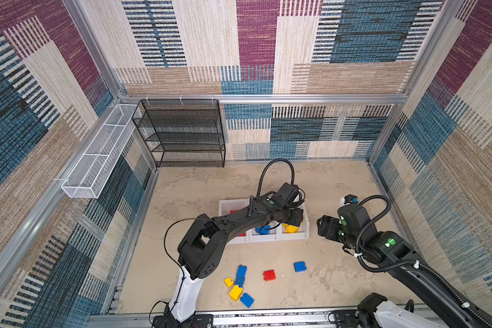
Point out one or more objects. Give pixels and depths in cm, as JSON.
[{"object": "blue brick", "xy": [246, 299], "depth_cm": 80.2}, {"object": "yellow brick", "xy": [235, 294], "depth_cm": 79.4}, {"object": "small red brick", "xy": [268, 275], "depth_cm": 85.0}, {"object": "small yellow brick", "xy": [228, 282], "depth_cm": 83.1}, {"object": "white wire mesh basket", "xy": [88, 175], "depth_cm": 71.8}, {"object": "blue long brick", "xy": [242, 270], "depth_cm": 86.3}]
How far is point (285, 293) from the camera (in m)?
0.817
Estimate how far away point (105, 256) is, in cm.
85.3
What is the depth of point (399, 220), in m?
1.047
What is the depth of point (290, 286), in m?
0.829
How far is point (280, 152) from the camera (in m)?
1.237
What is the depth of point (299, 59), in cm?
85.9
